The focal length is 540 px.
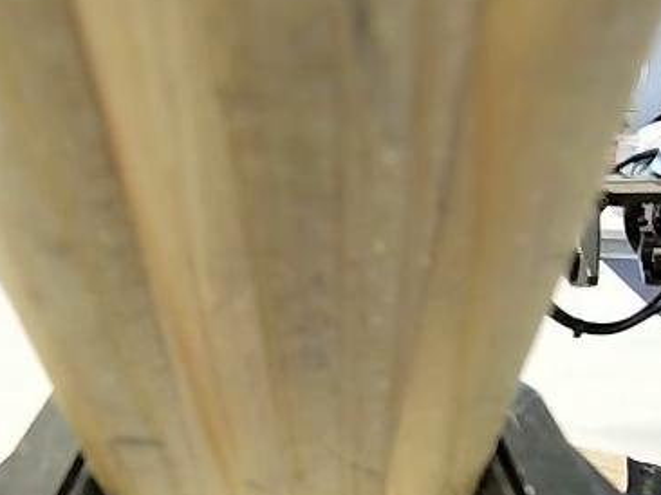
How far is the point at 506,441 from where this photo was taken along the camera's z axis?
6.5 cm

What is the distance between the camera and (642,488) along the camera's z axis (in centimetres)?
28.3

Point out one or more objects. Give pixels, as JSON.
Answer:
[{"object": "leg", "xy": [279, 235]}]

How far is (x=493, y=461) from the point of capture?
0.211 feet

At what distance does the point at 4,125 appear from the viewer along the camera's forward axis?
8.5 cm
